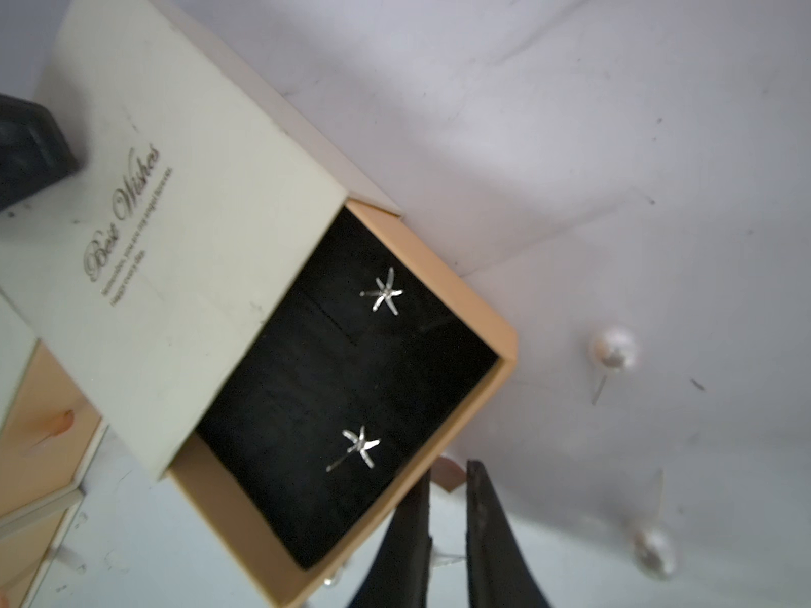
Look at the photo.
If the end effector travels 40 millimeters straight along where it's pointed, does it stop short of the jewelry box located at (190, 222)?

No.

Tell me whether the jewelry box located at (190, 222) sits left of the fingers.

Yes.

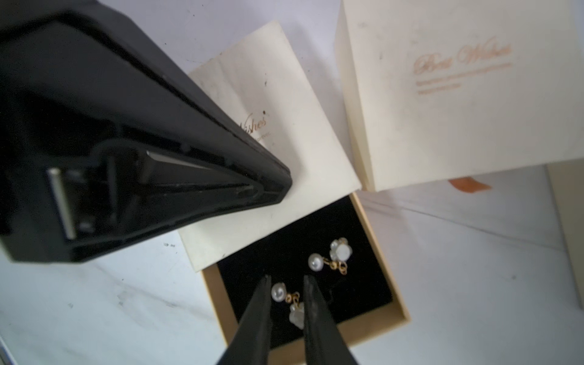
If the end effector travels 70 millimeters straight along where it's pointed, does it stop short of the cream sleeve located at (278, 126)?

No.

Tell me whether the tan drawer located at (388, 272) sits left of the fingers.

No.

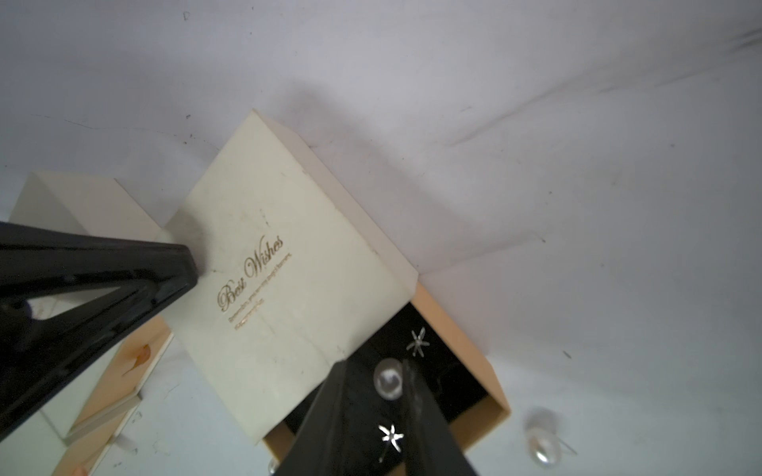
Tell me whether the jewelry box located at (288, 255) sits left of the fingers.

Yes.

